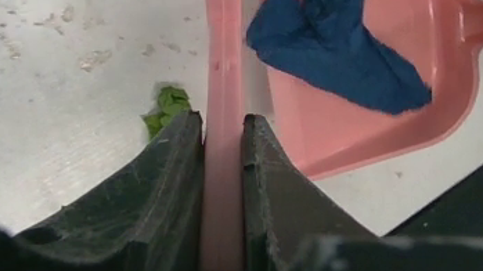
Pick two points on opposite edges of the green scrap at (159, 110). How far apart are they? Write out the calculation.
True span ≈ 3.2 cm
Endpoints: (144, 122), (184, 92)
Span in pixels = √((184 - 144)² + (122 - 92)²) = 50 px
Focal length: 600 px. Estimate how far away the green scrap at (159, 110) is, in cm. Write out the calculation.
Distance = focal length × true span / span in pixels = 600 × 3.2 / 50 = 38.4 cm
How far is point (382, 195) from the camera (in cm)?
46.8
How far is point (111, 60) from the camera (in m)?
0.378
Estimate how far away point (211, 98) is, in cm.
13.7
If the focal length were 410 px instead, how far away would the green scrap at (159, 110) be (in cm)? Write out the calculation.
Distance = focal length × true span / span in pixels = 410 × 3.2 / 50 = 26.2 cm
